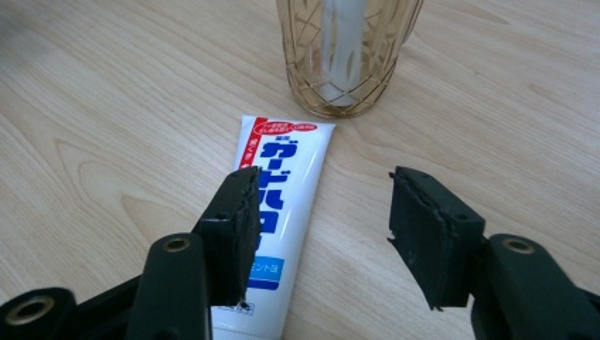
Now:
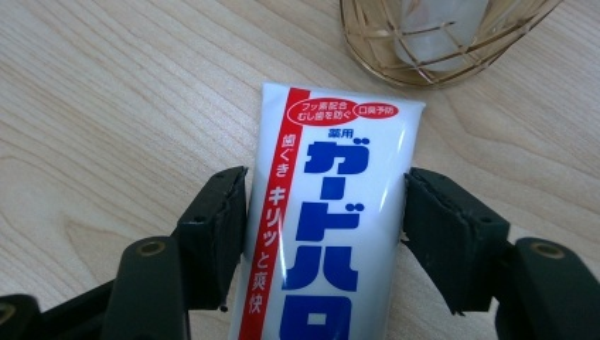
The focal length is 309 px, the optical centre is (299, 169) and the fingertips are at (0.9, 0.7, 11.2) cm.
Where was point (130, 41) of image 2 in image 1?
[167, 97]
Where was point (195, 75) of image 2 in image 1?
[204, 114]
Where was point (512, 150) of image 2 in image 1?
[392, 151]
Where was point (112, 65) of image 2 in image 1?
[155, 110]
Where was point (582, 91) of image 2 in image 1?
[434, 117]
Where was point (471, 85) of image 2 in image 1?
[368, 116]
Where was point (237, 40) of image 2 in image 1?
[229, 95]
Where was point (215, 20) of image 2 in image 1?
[217, 84]
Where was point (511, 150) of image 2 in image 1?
[391, 151]
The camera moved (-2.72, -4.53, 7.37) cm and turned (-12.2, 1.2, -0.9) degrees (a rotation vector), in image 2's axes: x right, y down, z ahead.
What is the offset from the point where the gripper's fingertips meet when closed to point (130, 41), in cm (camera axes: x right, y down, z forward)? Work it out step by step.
Same point in image 1: (167, 97)
Lens distortion: small
With the camera's turn undone = (167, 97) rotated by (12.2, -1.2, 0.9) degrees = (150, 19)
Disparity in y = 19 − 41 = -22 px
Pixels from centre = 19 − 169 = -150 px
Depth = (focal length × move down − pixels from centre × move ahead) ÷ disparity = (309 × (-4.53) − (-150) × 7.37) ÷ (-22) = (-1399.77 − (-1105.5)) ÷ (-22) = -294.27 ÷ (-22) = 13.4 cm
Right of the camera = (x − centre x) × depth ÷ focal length = (130 − 299) × 13.4 ÷ 309 = -7.3 cm
Down from the camera = (y − centre y) × depth ÷ focal length = (41 − 169) × 13.4 ÷ 309 = -5.6 cm
Offset = (right, down, depth) − fingertips = (-7.3, -5.6, 13.4) − (0.9, 0.7, 11.2) = (-8.2, -6.3, 2.2) cm
Would the fingertips close on that exact spot? no
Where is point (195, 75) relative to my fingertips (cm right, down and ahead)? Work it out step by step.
Same point in image 1: (204, 114)
Lens distortion: small
With the camera's turn undone = (204, 114) rotated by (12.2, -1.2, 0.9) degrees = (192, 40)
Disparity in y = 40 − 75 = -35 px
Pixels from centre = 40 − 169 = -129 px
Depth = (focal length × move down − pixels from centre × move ahead) ÷ disparity = (309 × (-4.53) − (-129) × 7.37) ÷ (-35) = (-1399.77 − (-950.73)) ÷ (-35) = -449.04 ÷ (-35) = 12.8 cm
Right of the camera = (x − centre x) × depth ÷ focal length = (195 − 299) × 12.8 ÷ 309 = -4.3 cm
Down from the camera = (y − centre y) × depth ÷ focal length = (75 − 169) × 12.8 ÷ 309 = -3.9 cm
Offset = (right, down, depth) − fingertips = (-4.3, -3.9, 12.8) − (0.9, 0.7, 11.2) = (-5.2, -4.6, 1.6) cm
Would the fingertips close on that exact spot? no
